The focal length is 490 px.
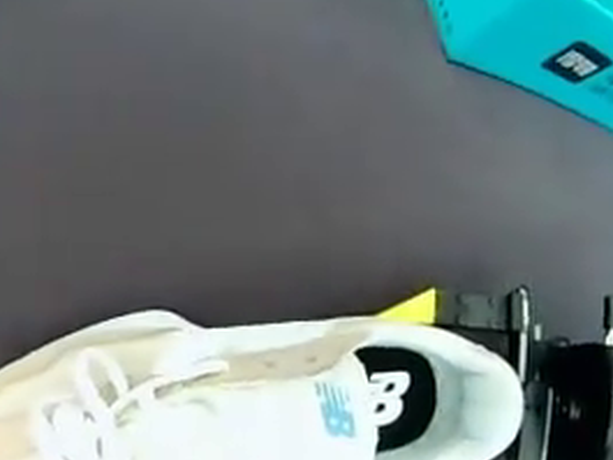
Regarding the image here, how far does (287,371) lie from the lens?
192 millimetres

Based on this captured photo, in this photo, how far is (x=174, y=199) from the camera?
11.07 inches

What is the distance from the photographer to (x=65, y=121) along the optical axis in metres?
0.27

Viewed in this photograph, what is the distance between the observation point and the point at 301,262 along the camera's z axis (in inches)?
11.87

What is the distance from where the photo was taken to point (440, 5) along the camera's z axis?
15.43 inches

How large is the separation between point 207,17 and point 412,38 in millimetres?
170

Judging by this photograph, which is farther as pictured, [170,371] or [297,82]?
[297,82]

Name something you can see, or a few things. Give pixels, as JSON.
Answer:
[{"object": "laces", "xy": [98, 449]}]

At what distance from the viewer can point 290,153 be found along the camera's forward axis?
1.038ft

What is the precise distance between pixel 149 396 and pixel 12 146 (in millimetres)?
183

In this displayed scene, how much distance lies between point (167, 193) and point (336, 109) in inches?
5.28

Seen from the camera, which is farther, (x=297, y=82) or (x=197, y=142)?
(x=297, y=82)

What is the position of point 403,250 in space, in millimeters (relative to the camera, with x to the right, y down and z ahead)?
(67, 11, 332)

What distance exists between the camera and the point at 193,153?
292 millimetres

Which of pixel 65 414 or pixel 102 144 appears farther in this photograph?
pixel 102 144

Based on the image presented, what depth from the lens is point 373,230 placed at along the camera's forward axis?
12.84 inches

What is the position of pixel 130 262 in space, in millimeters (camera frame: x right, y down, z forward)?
(-98, 17, 263)

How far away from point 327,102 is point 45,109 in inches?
7.24
